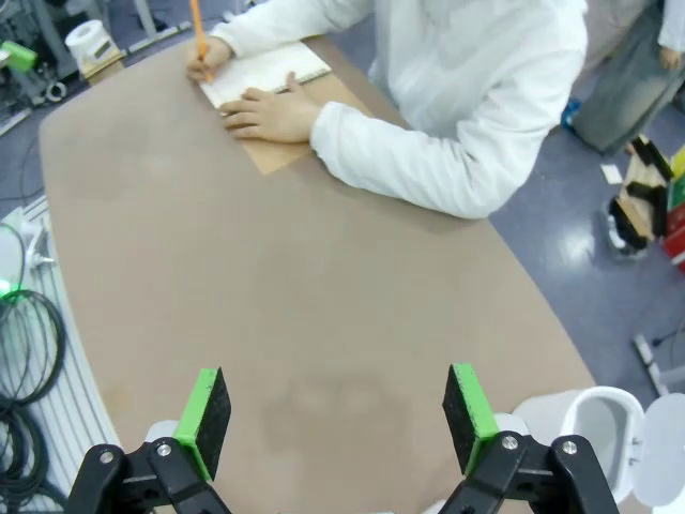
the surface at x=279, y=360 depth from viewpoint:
0.459 m.
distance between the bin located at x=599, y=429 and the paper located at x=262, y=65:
0.772 m.
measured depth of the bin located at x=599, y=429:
0.383 m.
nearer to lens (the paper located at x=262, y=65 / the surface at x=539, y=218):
The paper located at x=262, y=65.
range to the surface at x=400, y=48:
0.581 m.
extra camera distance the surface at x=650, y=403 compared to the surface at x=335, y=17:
0.656 m.
